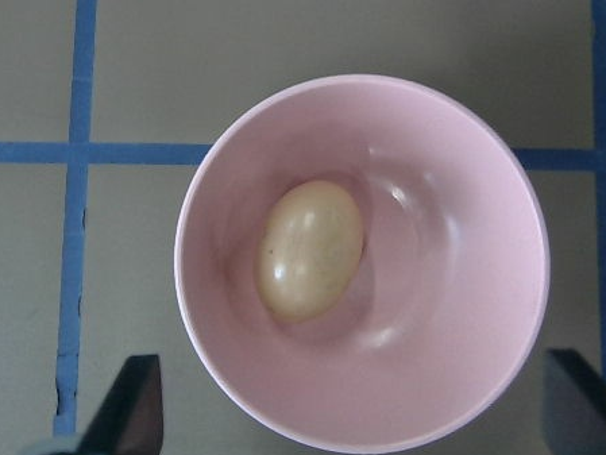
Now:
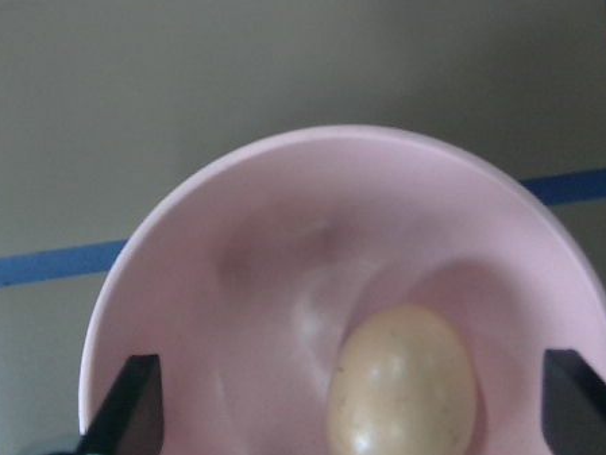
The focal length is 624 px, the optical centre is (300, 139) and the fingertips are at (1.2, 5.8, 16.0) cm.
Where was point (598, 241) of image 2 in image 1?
[554, 201]
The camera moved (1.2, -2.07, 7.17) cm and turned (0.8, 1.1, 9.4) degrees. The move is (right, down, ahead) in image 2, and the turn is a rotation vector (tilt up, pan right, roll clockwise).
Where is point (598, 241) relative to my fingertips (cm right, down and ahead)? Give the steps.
Same point in image 1: (554, 201)
Lens distortion: small
Without the rotation = (554, 201) rotated by (-0.8, -1.1, -9.4) degrees = (548, 168)
Disparity in y = 168 - 241 = -73 px
Pixels from centre = 168 - 139 = 29 px
Depth = (focal length * move down - pixels from centre * move ahead) / disparity = (624 * (-2.07) - 29 * 7.17) / (-73) = (-1291.68 - 207.93) / (-73) = -1499.61 / (-73) = 20.5 cm
Right of the camera = (x - centre x) * depth / focal length = (598 - 300) * 20.5 / 624 = 9.8 cm
Down from the camera = (y - centre y) * depth / focal length = (241 - 139) * 20.5 / 624 = 3.4 cm
From the fingertips = (right, down, depth) - fingertips = (9.8, 3.4, 20.5) - (1.2, 5.8, 16.0) = (8.6, -2.4, 4.5) cm
If I closed now, would that point be between the fingertips? no
